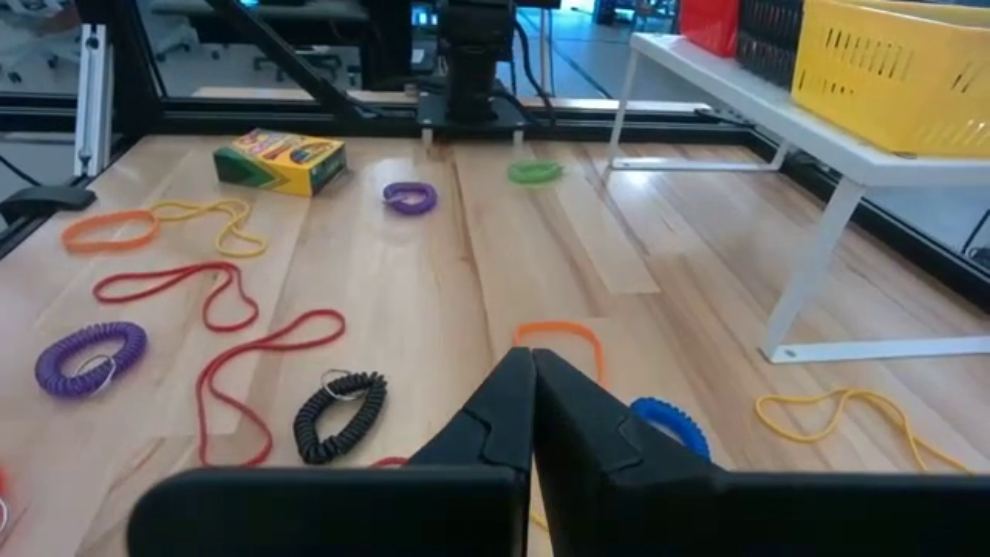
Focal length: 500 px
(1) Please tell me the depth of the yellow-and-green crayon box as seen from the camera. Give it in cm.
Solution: 44.8
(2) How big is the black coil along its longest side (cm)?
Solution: 5.6
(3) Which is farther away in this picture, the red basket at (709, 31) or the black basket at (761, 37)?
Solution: red basket
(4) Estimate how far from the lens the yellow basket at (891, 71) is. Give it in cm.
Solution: 24.3
